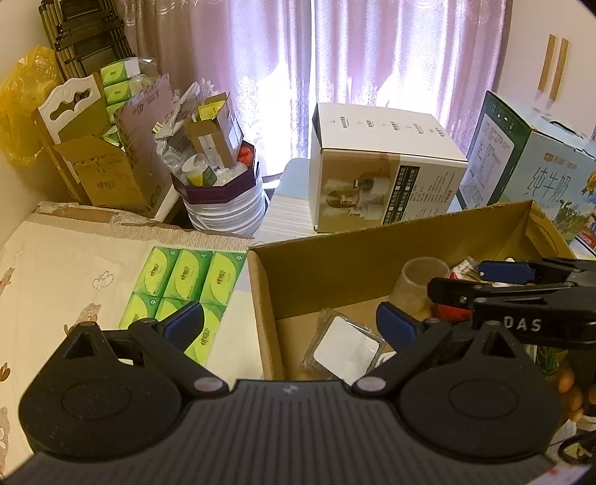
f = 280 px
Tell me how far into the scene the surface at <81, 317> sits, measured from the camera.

21.9 in.

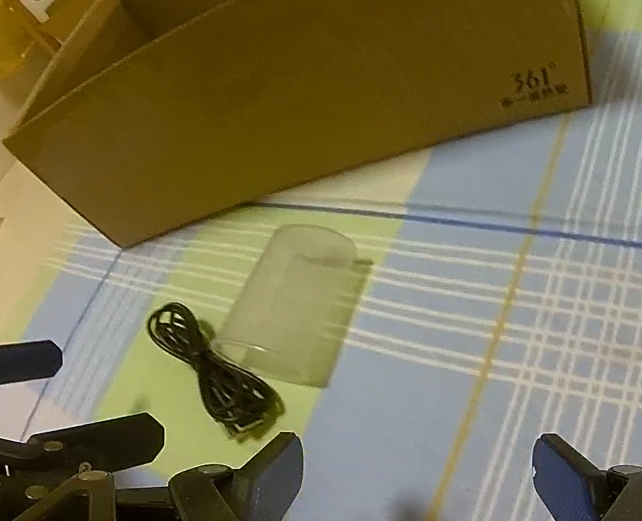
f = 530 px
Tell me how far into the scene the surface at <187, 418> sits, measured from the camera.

10.5 in.

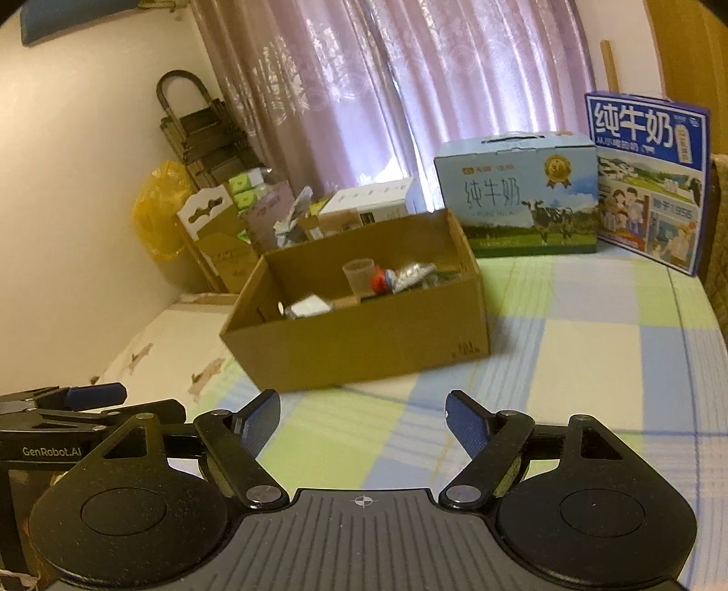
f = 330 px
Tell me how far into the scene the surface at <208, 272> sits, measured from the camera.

55.9 in.

